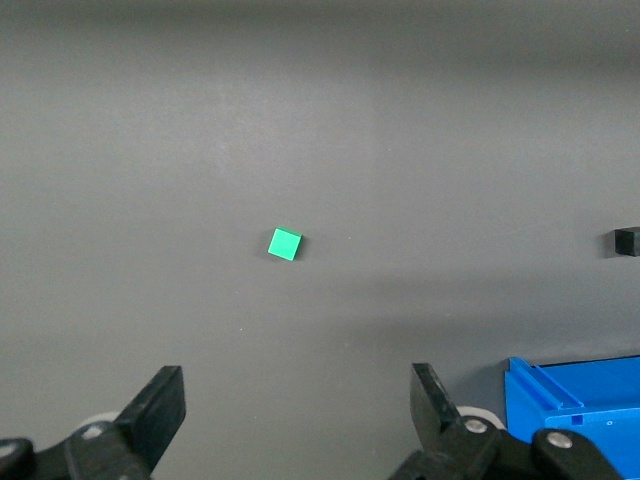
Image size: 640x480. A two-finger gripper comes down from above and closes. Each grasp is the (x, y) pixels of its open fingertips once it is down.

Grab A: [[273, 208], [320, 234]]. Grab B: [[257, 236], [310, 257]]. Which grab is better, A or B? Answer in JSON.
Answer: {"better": "B", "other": "misses"}

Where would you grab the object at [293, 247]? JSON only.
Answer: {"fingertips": [[266, 236], [304, 250]]}

